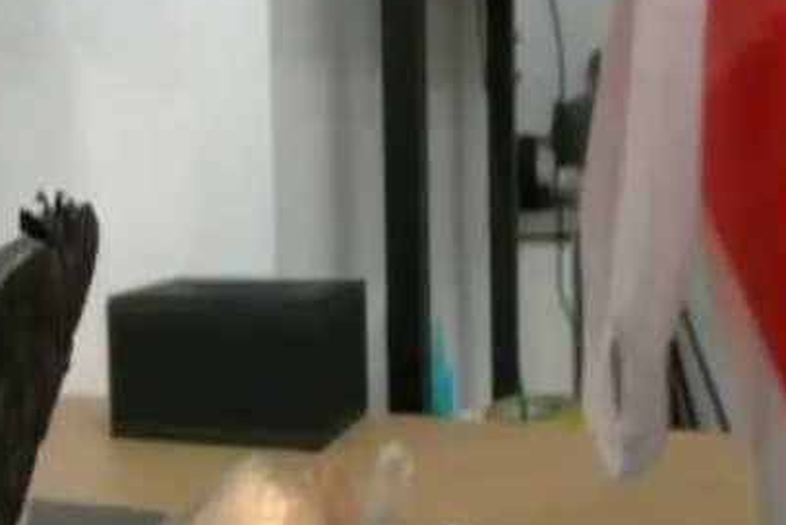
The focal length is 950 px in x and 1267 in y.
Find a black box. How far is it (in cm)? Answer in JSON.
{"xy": [254, 361], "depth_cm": 78.4}
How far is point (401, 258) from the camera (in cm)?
101.8
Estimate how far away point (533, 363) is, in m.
2.01
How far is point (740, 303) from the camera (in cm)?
25.0
